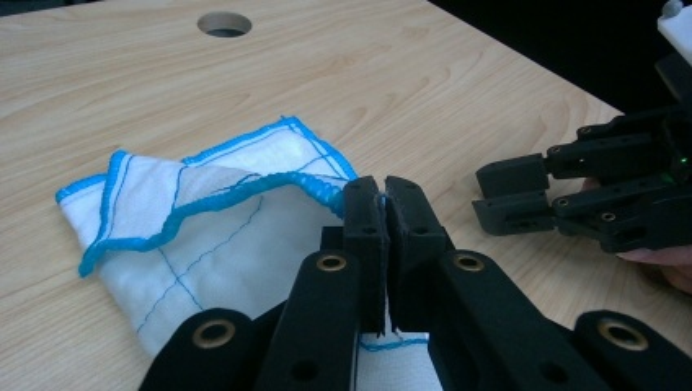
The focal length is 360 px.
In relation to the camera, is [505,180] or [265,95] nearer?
[505,180]

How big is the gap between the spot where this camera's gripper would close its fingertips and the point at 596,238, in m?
0.124

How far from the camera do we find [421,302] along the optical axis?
7.8 cm

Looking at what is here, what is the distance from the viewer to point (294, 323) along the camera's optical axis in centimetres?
5.4

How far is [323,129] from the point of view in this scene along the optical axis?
0.265 m

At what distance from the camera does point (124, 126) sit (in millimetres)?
237

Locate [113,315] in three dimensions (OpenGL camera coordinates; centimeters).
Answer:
(-10.8, -5.6, -16.3)

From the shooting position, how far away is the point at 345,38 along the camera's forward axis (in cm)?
35.2

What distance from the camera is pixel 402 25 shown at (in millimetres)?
389

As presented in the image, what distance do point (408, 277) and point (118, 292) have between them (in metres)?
0.154

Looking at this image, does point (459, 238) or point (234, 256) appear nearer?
point (234, 256)

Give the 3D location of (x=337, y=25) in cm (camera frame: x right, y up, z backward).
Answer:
(-1.0, 17.8, -36.7)

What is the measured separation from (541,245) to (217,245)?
198 millimetres

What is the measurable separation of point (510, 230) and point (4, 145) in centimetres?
30.5

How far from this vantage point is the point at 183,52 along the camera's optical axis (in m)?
0.298

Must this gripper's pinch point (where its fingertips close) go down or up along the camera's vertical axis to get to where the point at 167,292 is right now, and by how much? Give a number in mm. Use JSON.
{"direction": "down", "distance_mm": 39}

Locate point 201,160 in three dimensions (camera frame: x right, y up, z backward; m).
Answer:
(-0.092, 0.023, -0.225)

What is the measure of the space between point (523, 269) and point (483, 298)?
179mm

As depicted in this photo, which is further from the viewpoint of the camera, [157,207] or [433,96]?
[433,96]

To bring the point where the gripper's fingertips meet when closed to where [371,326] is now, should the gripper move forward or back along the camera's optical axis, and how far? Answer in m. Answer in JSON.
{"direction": "back", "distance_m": 0.033}

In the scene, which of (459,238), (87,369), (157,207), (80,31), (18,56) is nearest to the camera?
(87,369)

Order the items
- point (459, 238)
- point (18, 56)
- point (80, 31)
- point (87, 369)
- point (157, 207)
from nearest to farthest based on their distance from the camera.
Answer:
point (87, 369)
point (157, 207)
point (459, 238)
point (18, 56)
point (80, 31)

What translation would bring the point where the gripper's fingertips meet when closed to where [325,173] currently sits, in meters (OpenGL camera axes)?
(-0.023, 0.022, -0.121)

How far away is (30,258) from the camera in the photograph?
174 mm

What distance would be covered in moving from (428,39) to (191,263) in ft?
1.073

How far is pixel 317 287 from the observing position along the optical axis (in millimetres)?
63

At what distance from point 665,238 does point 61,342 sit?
26.9 cm
